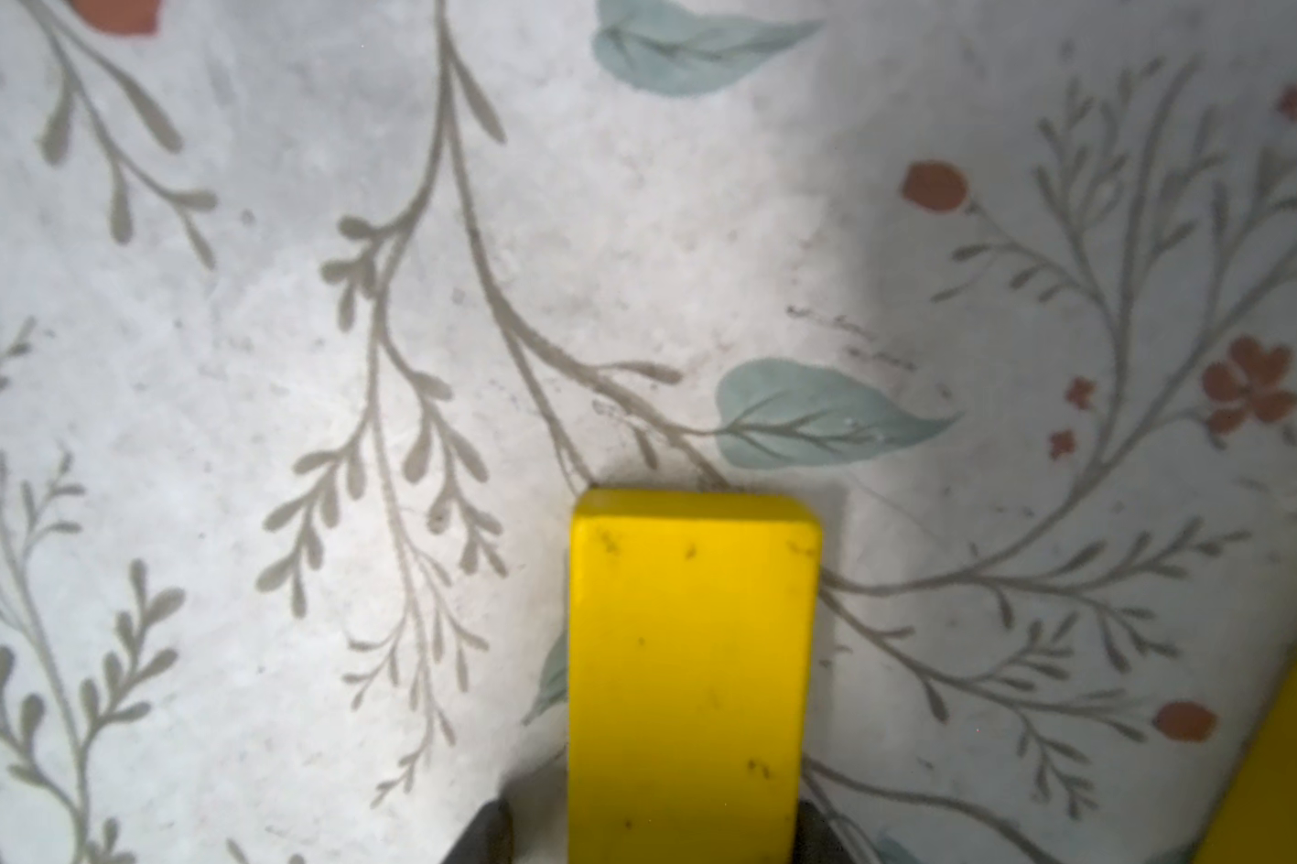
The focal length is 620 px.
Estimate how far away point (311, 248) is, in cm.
7.8
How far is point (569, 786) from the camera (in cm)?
7.9
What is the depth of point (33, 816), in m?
0.09
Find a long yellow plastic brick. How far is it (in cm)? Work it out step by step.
Pixel: (690, 568)
Edge pixels: (569, 767), (798, 773)
Apparent size = sqrt((798 - 569)^2 + (773 - 767)^2) = 229 px
Physical size ≈ 2.9 cm
Distance from the camera = focal length * physical size / apparent size = 620 * 2.9 / 229 = 7.9 cm
